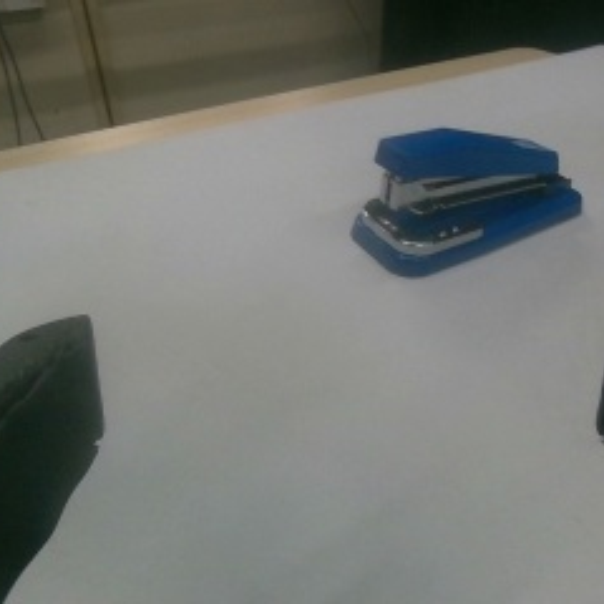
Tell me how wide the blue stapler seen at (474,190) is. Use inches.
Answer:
About 2.6 in across.
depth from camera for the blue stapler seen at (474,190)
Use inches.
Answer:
Maybe 11.3 in.
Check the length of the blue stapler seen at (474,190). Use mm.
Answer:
Around 116 mm, longest side.
